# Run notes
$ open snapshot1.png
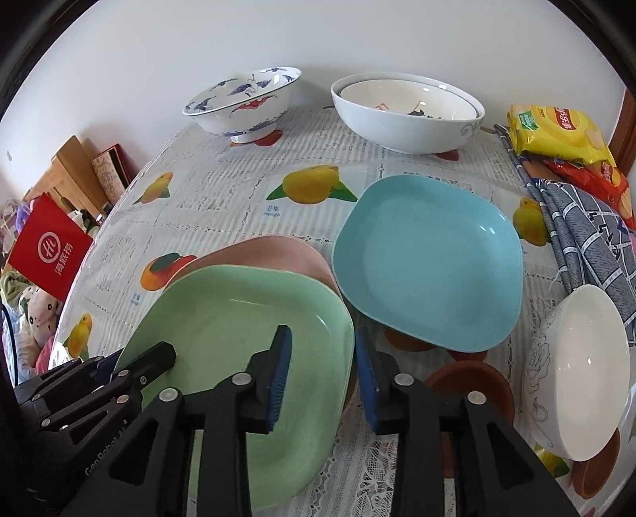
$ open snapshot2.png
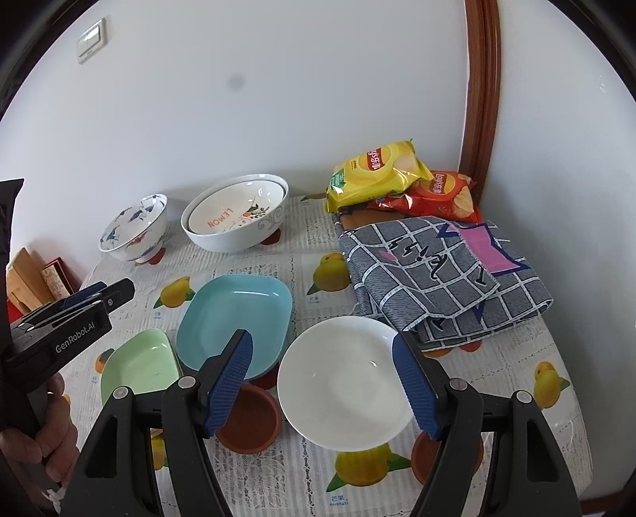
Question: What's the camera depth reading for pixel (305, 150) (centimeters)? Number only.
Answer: 45.5

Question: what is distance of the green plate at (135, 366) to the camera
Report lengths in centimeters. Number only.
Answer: 24.2

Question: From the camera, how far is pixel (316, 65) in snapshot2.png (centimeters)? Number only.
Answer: 33.4

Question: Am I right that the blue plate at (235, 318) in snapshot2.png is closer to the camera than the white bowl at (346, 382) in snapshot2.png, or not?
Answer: no

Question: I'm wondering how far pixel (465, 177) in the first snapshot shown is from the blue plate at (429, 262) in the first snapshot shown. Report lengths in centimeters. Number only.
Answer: 12.7

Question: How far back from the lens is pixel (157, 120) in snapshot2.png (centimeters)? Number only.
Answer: 34.0

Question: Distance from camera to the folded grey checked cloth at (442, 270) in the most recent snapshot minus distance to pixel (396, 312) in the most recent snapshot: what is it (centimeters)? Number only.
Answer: 7.1

